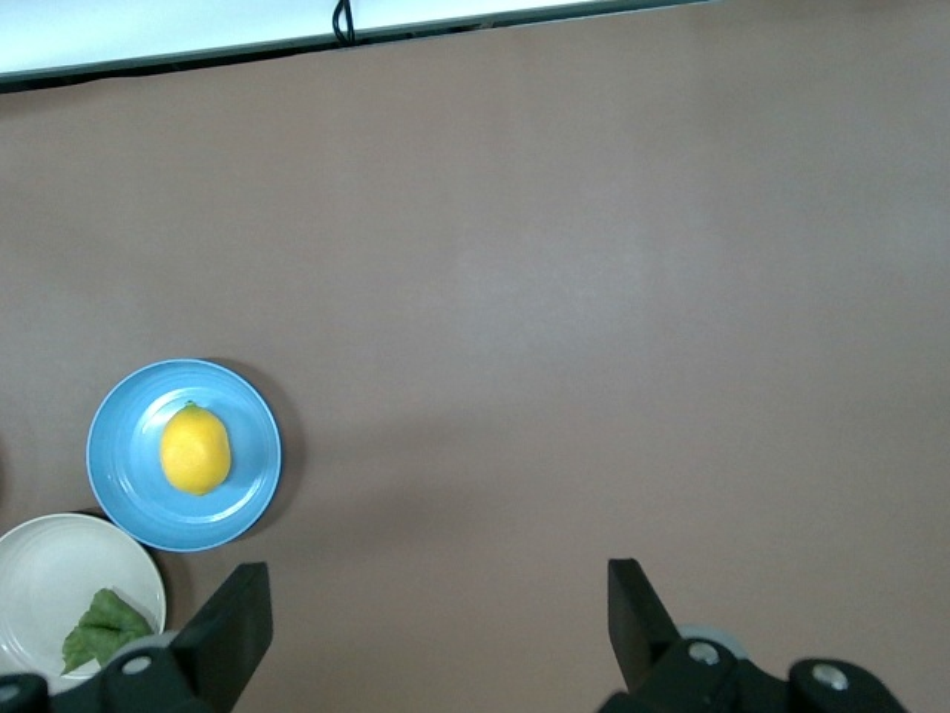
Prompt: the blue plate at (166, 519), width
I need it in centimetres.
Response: Approx. 19.9 cm

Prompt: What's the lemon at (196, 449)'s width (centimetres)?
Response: Approx. 7.5 cm

